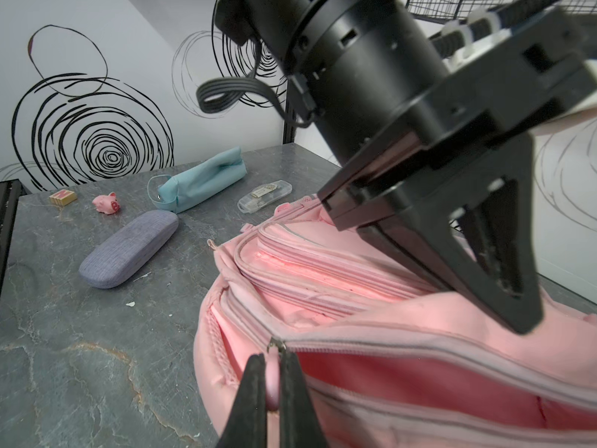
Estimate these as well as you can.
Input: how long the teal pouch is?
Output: ~8.5 in.
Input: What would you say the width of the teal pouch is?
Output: ~2.5 in.
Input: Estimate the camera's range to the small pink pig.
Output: ~17.8 in.
